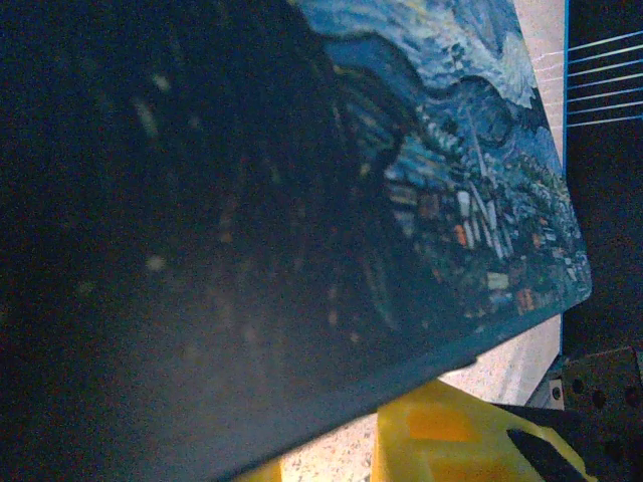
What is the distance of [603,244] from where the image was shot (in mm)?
578

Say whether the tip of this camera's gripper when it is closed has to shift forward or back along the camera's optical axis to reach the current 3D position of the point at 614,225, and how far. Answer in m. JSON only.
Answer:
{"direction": "forward", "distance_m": 0.473}

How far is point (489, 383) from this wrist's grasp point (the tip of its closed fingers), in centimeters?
32.5

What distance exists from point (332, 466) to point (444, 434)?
0.150 meters

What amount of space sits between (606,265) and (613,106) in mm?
230

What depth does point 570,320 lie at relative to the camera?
619mm

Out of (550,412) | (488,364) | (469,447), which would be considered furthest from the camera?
(488,364)

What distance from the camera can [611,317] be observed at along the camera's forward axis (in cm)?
58.2

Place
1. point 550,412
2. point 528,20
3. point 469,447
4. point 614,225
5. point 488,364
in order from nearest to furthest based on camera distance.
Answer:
point 469,447 < point 550,412 < point 488,364 < point 528,20 < point 614,225

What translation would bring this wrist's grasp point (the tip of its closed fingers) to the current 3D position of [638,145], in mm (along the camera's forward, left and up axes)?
(445, -440, 167)

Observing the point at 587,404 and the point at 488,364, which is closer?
the point at 587,404

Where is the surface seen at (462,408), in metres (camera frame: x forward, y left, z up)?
(0.069, -0.025, -0.030)

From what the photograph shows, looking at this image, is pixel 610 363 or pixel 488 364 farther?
pixel 488 364

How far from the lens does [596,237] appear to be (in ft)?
1.914

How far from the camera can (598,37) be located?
1.817 ft

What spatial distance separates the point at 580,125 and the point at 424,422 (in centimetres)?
66.4

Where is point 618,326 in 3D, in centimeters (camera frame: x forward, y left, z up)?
(57.7, -44.3, -12.9)

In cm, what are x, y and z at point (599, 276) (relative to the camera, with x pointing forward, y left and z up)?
(58.6, -42.1, -5.5)

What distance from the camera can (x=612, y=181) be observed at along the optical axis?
0.562m

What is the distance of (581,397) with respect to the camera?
153 millimetres

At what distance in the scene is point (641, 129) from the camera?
1.753ft

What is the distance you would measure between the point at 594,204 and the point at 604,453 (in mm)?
568

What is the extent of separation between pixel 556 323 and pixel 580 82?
0.358 meters

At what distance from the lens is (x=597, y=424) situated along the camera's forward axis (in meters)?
0.140

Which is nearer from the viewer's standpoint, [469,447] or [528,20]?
[469,447]

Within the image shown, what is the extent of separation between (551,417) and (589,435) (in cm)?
1.2

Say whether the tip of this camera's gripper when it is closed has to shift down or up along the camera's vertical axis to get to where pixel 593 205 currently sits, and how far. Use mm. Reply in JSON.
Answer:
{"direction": "up", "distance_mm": 87}
